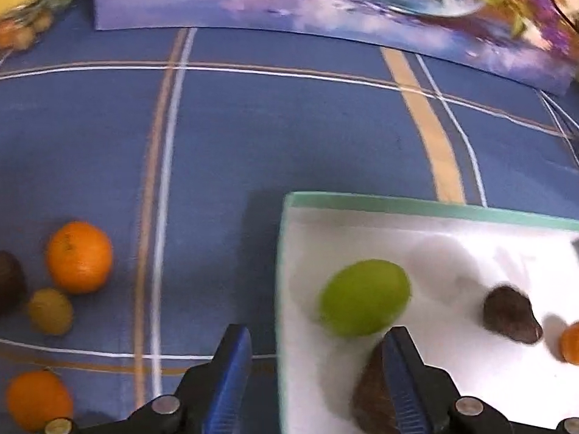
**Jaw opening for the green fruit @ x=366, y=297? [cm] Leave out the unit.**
5.0

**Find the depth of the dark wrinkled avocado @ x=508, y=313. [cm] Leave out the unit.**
20.8

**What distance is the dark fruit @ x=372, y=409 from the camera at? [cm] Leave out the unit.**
16.1

